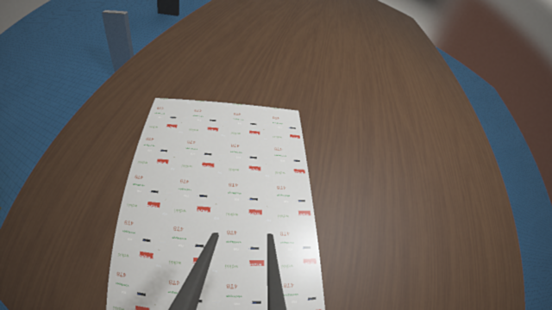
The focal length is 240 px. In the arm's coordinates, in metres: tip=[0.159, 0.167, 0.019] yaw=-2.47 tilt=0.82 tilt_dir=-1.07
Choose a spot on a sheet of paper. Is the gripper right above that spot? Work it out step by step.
Sheet of paper: pixel (222, 192)
Where the gripper would land if it went straight down: (235, 256)
Gap right in the image: about -0.018 m
Gap up in the image: about 0.067 m
Image right, in the arm's axes = (cos(yaw), sin(yaw)) = (cos(-2.47), sin(-2.47)) = (-0.783, -0.622)
Image up, in the arm's axes = (-sin(yaw), cos(yaw)) = (0.622, -0.783)
Move = gap right * image right + gap up * image up = -0.018 * (-0.783, -0.622) + 0.067 * (0.622, -0.783) = (0.056, -0.041) m
Target = tip + move = (0.159, 0.167) + (0.056, -0.041) = (0.215, 0.126) m
Distance to move = sqrt(0.056^2 + (-0.041)^2) = 0.069 m
Lined up (within 0.02 m)? 0.069 >= 0.02, so no
